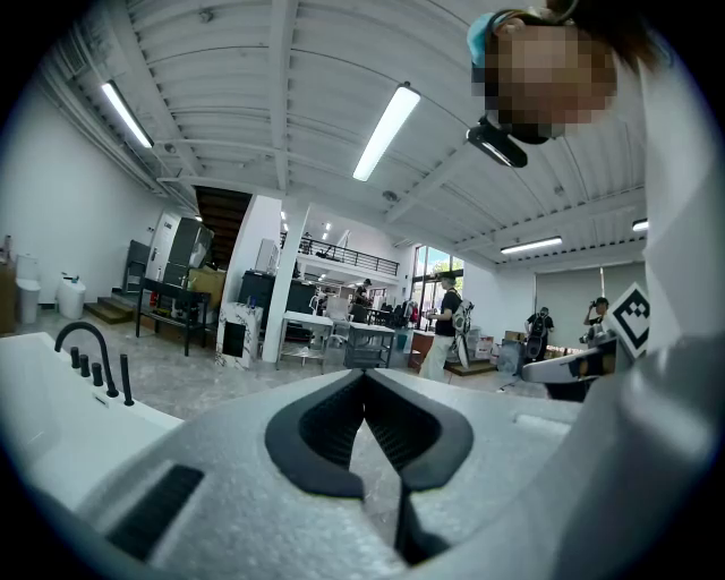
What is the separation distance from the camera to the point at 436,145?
4.912ft

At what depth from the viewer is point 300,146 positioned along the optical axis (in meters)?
1.782

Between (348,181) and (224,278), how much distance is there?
2.535 meters

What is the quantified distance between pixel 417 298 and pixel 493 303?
2.353 meters

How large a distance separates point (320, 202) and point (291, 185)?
0.574 m

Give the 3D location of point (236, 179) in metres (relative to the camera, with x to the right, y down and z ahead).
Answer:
(-2.099, -1.755, 2.192)

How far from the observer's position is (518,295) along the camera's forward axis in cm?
369.3

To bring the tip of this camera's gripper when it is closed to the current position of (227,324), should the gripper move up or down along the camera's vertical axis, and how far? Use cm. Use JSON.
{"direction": "down", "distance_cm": 44.7}

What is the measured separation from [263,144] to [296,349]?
116.90 inches

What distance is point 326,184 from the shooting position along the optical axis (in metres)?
2.537

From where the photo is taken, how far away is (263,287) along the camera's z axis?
2621 millimetres

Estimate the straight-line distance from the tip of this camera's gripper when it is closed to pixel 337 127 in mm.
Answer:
2269

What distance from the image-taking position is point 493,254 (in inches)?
153.20

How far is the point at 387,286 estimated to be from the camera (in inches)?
219.05

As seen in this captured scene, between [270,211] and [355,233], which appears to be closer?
[270,211]

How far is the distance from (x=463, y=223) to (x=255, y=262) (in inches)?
170.57

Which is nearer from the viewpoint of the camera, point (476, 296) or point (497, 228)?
point (497, 228)

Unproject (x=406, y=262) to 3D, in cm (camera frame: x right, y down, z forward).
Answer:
(146.0, -76.5, 561.7)

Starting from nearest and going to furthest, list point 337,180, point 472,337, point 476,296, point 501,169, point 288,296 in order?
1. point 501,169
2. point 337,180
3. point 288,296
4. point 472,337
5. point 476,296

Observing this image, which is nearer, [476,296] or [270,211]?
[270,211]

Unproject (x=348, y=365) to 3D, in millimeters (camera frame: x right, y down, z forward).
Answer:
(-240, 1357, 2719)

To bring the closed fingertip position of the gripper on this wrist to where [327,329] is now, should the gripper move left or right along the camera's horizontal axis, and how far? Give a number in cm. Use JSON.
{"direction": "left", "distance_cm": 52.5}

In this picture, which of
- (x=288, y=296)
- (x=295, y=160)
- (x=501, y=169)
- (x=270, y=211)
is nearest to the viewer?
(x=501, y=169)

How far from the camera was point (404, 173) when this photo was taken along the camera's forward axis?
2066 millimetres

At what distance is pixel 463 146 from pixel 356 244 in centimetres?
405.9

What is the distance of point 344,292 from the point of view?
621.5 cm

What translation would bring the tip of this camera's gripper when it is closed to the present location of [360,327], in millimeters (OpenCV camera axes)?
(-37, 630, 2553)
